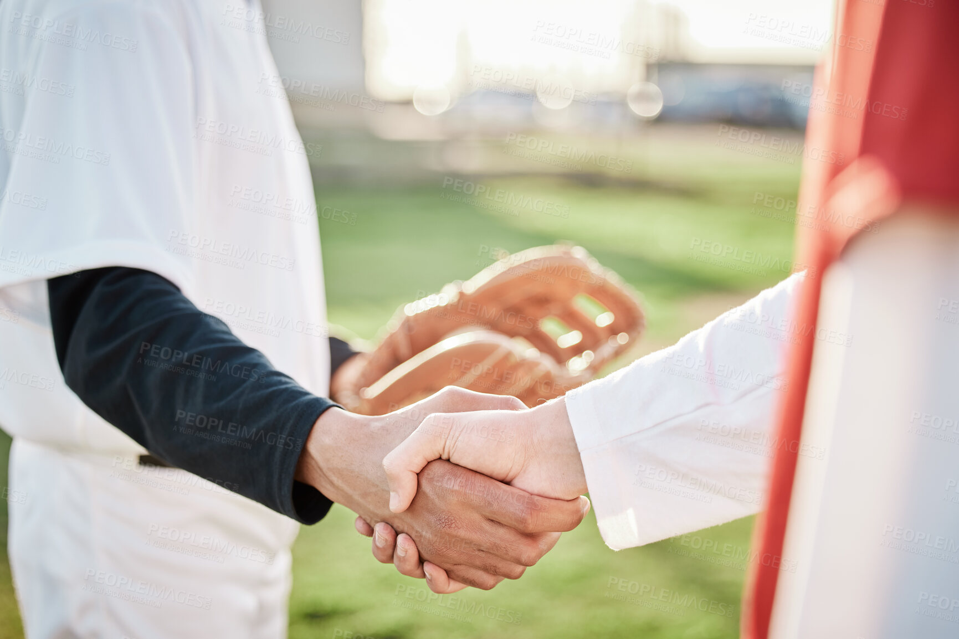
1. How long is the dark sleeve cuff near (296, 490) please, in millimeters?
About 80 mm.
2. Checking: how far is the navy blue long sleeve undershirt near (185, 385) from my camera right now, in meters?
It's roughly 0.622 m from the lens.
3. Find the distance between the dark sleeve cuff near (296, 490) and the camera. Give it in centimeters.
I'd estimate 65.1 cm.
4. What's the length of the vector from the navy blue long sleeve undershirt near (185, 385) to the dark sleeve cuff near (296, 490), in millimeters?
That's roughly 100 mm.
